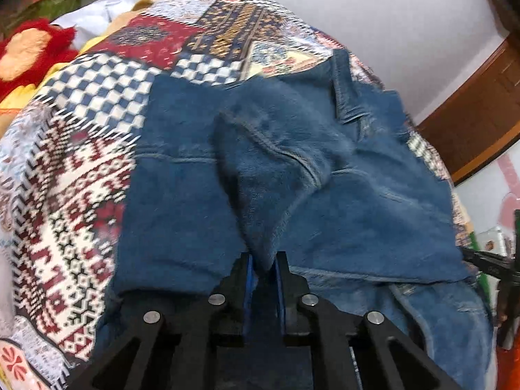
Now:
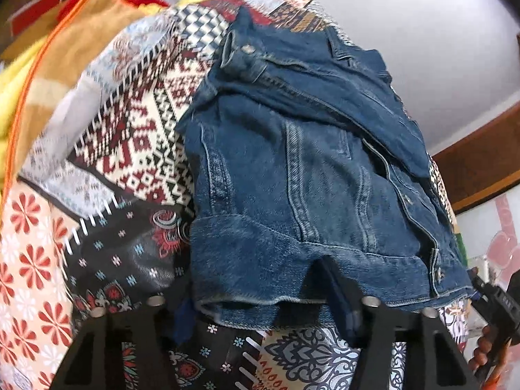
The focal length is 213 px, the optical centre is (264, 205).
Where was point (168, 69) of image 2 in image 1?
[57, 175]
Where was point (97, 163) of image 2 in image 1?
[37, 322]
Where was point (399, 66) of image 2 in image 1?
[367, 37]
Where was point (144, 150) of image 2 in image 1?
[62, 311]
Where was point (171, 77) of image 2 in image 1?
[64, 185]
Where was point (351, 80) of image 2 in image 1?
[307, 91]
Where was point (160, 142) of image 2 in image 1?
[73, 295]
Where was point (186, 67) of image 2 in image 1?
[78, 160]
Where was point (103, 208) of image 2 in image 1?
[61, 370]
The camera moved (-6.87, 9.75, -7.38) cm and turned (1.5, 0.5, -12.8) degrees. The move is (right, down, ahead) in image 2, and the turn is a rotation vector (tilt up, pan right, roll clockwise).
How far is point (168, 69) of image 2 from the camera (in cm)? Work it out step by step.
Match in image 1: (57, 175)
Lens distortion: too large to triangulate
Depth by eye ≈ 20.3 cm
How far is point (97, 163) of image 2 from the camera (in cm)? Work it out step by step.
Match in image 1: (37, 322)
Lens distortion: too large to triangulate
Depth by eye ≈ 14.9 cm
